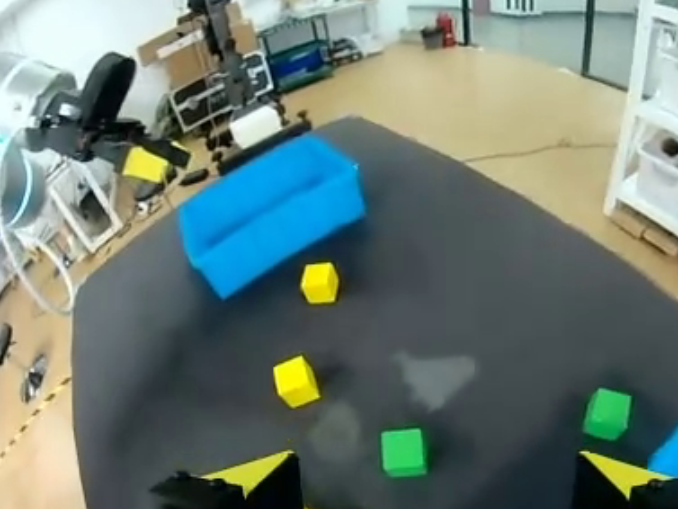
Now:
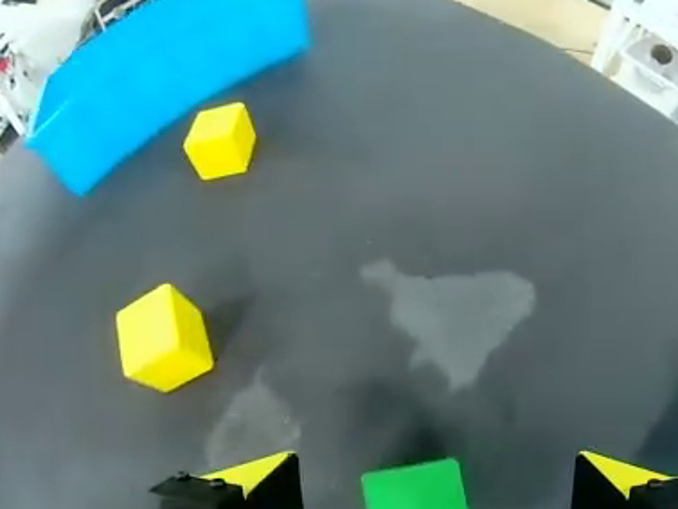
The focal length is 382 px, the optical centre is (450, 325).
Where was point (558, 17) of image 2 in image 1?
[590, 113]
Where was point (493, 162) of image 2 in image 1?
[465, 298]
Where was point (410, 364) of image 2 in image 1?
[411, 399]
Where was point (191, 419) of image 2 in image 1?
[305, 420]
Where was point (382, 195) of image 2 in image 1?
[405, 319]
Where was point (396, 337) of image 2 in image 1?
[406, 387]
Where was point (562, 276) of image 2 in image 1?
[491, 359]
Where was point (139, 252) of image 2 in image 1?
[274, 339]
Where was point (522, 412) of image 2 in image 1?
[461, 423]
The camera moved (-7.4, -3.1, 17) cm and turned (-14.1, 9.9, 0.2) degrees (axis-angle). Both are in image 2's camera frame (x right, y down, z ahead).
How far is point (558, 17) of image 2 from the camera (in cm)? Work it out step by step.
Match in image 1: (590, 113)
Lens distortion: too large to triangulate
Depth by eye ≈ 168.6 cm
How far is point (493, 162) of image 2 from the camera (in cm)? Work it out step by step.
Match in image 1: (465, 298)
Lens distortion: too large to triangulate
Depth by eye ≈ 19.2 cm
